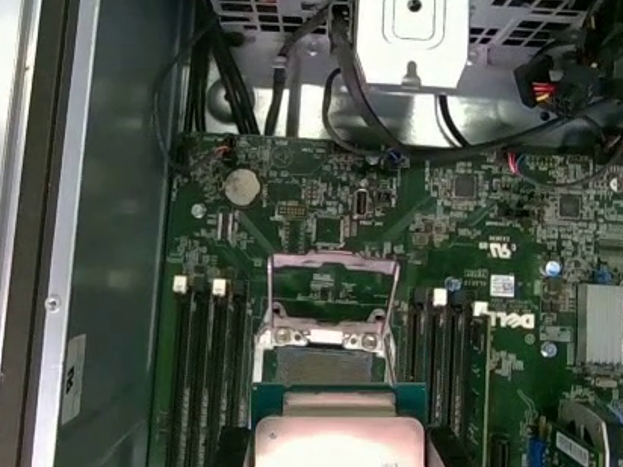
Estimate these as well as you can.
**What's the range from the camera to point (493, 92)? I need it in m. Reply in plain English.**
Point (493, 92) sits 0.347 m from the camera.

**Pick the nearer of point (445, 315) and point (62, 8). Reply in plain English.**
Looking at point (445, 315) and point (62, 8), the camera sits closer to point (62, 8).

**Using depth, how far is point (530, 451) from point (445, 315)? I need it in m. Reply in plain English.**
Taking depth into account, point (530, 451) and point (445, 315) are 0.084 m apart.

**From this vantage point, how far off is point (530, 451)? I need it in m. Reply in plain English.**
The distance between the lens and point (530, 451) is 0.324 m.

